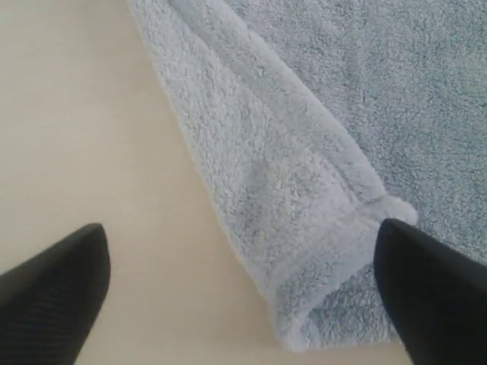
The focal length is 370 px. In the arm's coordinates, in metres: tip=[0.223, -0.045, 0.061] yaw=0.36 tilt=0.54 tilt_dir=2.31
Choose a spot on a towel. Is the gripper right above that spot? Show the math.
Towel: at (301, 201)
Going straight down, the gripper lands at: (276, 247)
Error right in the image ≈ 0.012 m
Error up in the image ≈ 0.024 m
Image right, in the arm's axes = (cos(yaw), sin(yaw)) = (cos(0.36), sin(0.36)) = (0.936, 0.352)
Image up, in the arm's axes = (-sin(yaw), cos(yaw)) = (-0.352, 0.936)
Move = error right × image right + error up × image up = 0.012 × (0.936, 0.352) + 0.024 × (-0.352, 0.936) = (0.003, 0.027) m
Goal = tip + move = (0.223, -0.045) + (0.003, 0.027) = (0.226, -0.018) m
Distance to move = √(0.003² + 0.027²) = 0.027 m
Lined up (within 0.02 m)? 0.027 ≥ 0.02, so no
